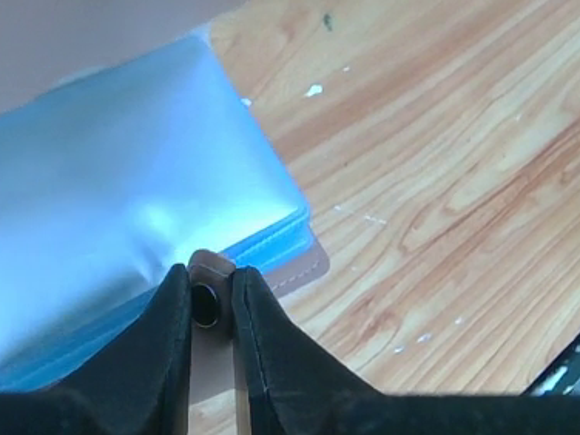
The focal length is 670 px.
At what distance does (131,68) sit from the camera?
0.557 ft

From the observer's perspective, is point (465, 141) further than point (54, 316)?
Yes

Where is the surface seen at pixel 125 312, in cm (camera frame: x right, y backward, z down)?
(-3.8, -15.3, 2.2)

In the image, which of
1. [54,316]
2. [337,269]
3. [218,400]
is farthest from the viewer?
[337,269]

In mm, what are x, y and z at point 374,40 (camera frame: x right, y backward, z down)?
(29, -239, -63)

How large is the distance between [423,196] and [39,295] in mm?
145

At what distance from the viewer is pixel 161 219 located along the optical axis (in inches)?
6.40

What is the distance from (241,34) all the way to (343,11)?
42mm

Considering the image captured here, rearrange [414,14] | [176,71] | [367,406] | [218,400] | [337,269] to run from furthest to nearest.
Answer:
[414,14] → [337,269] → [218,400] → [176,71] → [367,406]

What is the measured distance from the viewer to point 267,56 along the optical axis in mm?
219

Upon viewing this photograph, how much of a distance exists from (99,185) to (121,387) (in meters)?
0.087

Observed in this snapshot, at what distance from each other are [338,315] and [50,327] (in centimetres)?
10.6

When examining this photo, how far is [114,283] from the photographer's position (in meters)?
0.154

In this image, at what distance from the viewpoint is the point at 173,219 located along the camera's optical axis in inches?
6.45

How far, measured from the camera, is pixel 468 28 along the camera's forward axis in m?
0.261

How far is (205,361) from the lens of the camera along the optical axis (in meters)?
0.144

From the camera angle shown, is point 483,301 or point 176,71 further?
point 483,301

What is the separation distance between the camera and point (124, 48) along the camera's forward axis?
15.2cm

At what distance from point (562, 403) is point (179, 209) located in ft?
0.445

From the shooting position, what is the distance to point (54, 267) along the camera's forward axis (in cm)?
15.0

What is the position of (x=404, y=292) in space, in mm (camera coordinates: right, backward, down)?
(39, -238, 26)

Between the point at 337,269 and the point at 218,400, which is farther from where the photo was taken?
the point at 337,269

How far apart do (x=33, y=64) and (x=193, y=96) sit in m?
0.050
